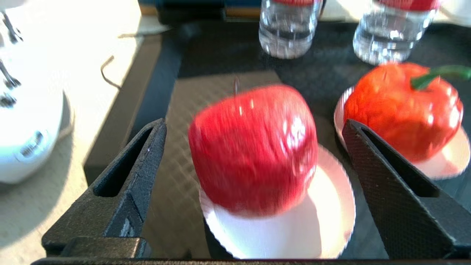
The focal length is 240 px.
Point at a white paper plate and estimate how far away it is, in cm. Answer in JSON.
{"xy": [323, 221], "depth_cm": 15.9}
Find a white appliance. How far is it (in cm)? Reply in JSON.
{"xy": [25, 121], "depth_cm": 16.0}
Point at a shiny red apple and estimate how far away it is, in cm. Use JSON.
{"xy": [254, 147], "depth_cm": 11.3}
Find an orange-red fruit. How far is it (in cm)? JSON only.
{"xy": [401, 106], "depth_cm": 15.9}
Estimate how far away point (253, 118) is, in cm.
11.6
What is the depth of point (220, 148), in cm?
11.7
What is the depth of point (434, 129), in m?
0.15
